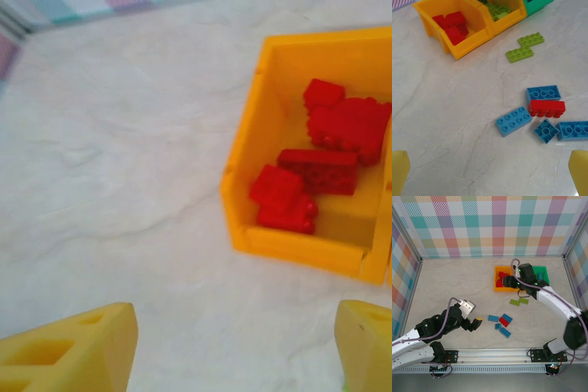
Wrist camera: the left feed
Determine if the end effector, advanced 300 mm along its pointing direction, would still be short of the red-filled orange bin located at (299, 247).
no
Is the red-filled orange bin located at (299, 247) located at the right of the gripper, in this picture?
yes
